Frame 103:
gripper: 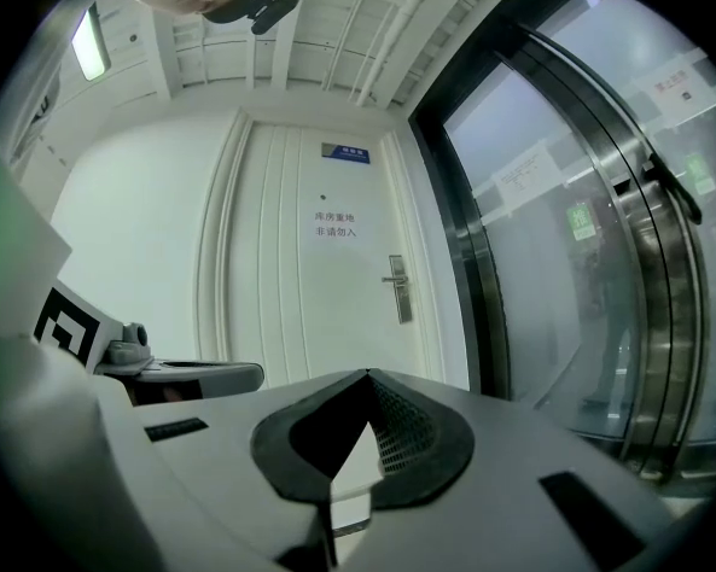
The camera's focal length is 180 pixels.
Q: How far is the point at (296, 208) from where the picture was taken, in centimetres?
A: 76.3cm
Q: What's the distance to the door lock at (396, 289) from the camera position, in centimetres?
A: 84.3cm
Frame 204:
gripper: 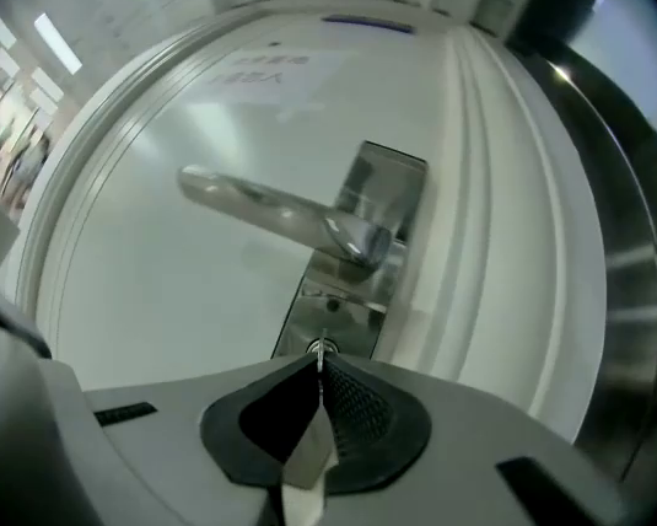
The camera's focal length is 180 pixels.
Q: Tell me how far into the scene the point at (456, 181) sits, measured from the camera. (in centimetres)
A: 14.1cm
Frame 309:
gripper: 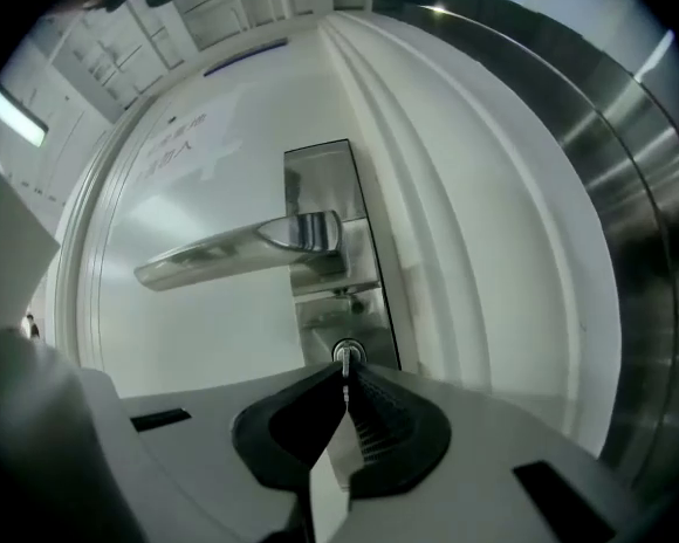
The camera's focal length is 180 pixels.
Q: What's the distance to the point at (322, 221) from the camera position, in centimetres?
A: 7.8cm
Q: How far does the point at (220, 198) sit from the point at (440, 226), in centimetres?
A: 19.8cm
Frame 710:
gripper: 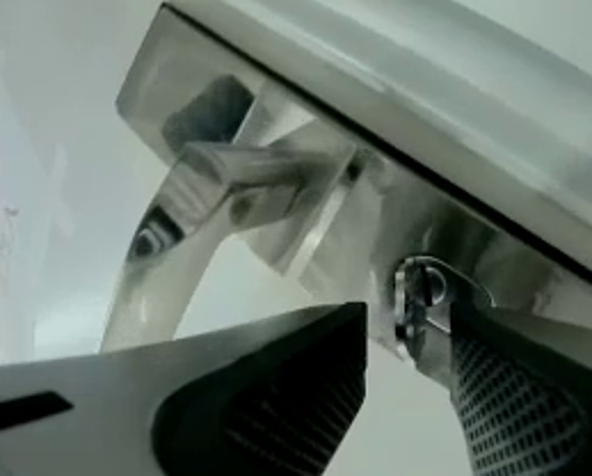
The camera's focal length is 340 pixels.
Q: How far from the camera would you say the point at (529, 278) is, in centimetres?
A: 10.6cm
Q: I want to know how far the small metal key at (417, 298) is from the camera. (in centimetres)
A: 12.5cm
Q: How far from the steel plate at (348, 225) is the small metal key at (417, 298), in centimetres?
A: 3.8cm
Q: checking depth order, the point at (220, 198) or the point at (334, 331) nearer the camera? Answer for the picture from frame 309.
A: The point at (334, 331)
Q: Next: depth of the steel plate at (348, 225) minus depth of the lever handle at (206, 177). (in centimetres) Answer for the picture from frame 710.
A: 3.8cm
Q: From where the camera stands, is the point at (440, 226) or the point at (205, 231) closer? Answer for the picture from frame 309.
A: The point at (440, 226)
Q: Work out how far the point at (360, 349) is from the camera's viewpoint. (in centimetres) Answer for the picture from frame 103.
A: 74.2cm
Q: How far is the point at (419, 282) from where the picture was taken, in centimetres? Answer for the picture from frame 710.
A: 12.4cm
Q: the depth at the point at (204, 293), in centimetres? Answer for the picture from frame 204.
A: 13.3cm
